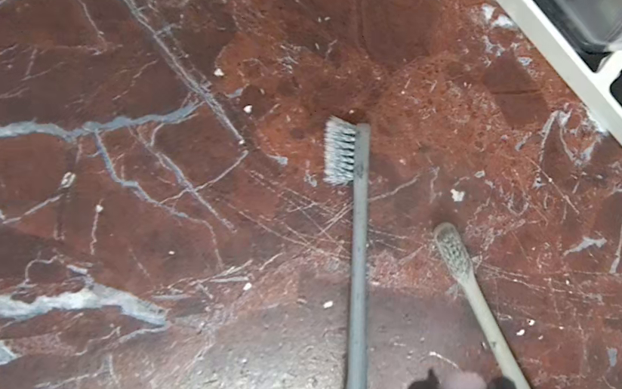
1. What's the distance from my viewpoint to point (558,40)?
About 17.9 centimetres from the camera.
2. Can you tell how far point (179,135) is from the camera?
Roughly 20.1 centimetres.
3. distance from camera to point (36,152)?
20.2 centimetres, roughly.
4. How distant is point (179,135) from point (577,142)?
Around 16.0 centimetres, point to point.
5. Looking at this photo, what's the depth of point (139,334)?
Roughly 21.3 centimetres.
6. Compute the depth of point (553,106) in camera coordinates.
Its depth is about 20.0 centimetres.
